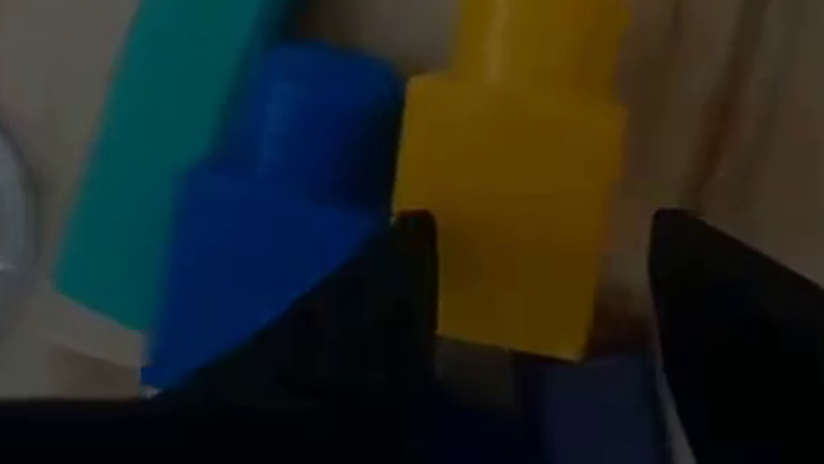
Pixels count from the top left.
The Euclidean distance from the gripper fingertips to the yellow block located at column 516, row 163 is 0.014 meters.
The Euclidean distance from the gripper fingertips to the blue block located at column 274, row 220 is 0.043 meters.
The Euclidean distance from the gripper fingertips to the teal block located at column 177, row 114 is 0.070 meters.
